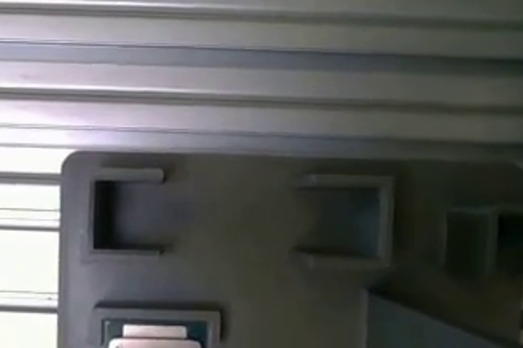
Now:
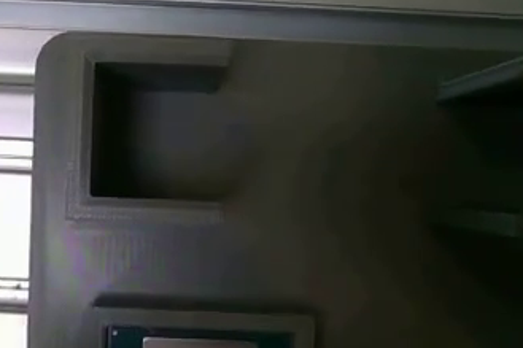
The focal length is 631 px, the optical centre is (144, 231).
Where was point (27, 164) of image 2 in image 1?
[57, 227]
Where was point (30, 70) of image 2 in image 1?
[58, 171]
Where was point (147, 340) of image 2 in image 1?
[125, 327]
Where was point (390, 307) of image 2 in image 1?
[268, 306]
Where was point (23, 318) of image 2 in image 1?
[54, 316]
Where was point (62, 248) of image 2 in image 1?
[77, 274]
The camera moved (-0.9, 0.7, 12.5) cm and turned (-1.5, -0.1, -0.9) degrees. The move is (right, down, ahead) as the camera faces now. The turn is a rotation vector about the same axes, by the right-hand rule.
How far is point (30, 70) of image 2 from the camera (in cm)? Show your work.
In image 1: (58, 171)
Lens distortion: small
Without the rotation = (58, 171) rotated by (1.5, 0.1, 0.9) degrees = (60, 153)
Shift in y = 153 - 70 = 83 px
Pixels from centre = 153 - 231 = -78 px
Depth = (focal length · move down - pixels from centre · move ahead) / shift = (631 · 0.7 - (-78) · 12.5) / 83 = (441.7 - (-975)) / 83 = 1416.7 / 83 = 17.1 cm
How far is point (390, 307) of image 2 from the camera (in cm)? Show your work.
In image 1: (268, 306)
Lens distortion: small
Without the rotation = (268, 306) rotated by (1.5, 0.1, 0.9) degrees = (268, 291)
Shift in x = 268 - 390 = -122 px
Pixels from centre = 268 - 144 = 124 px
Depth = (focal length · move right - pixels from centre · move ahead) / shift = (631 · (-0.9) - 124 · 12.5) / (-122) = (-567.9 - 1550) / (-122) = -2117.9 / (-122) = 17.4 cm
